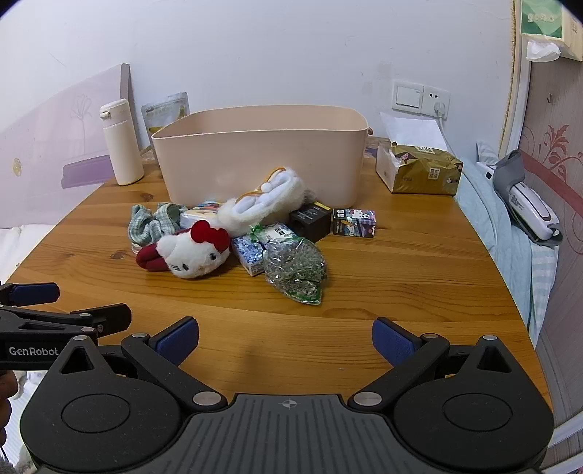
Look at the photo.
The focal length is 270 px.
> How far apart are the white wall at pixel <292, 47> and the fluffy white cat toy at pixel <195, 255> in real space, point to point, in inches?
Around 24.8in, point to point.
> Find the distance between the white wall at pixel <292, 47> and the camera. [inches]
About 21.9in from the camera.
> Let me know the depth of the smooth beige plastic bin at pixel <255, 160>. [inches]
Somewhere near 12.0in.
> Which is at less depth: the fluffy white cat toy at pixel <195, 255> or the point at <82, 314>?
It looks like the point at <82, 314> is nearer.
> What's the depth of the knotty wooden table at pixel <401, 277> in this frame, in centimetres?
Looks like 26.7cm.
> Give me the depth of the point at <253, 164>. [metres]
It's roughly 0.309m from the lens.
